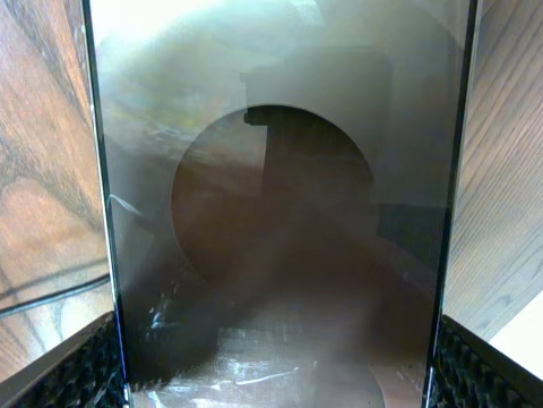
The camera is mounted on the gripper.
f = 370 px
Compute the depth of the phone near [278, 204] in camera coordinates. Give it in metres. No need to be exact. Depth: 0.09 metres.
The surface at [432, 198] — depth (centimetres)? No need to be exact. 8 centimetres or so.
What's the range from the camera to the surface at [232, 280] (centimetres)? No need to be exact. Maybe 9 centimetres.
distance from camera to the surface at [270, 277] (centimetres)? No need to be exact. 9 centimetres from the camera.
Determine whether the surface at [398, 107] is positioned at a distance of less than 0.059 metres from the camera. nope
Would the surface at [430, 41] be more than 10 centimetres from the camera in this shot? nope
